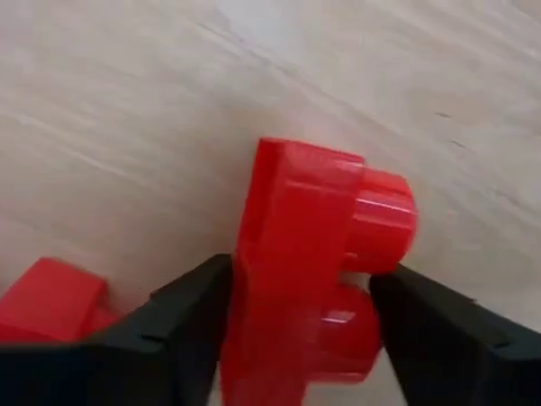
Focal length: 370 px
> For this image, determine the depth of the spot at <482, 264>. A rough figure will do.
About 0.11 m.
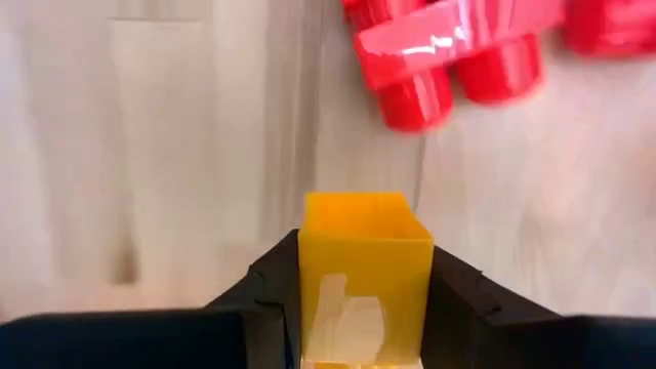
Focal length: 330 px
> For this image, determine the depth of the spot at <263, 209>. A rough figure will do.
About 0.16 m.
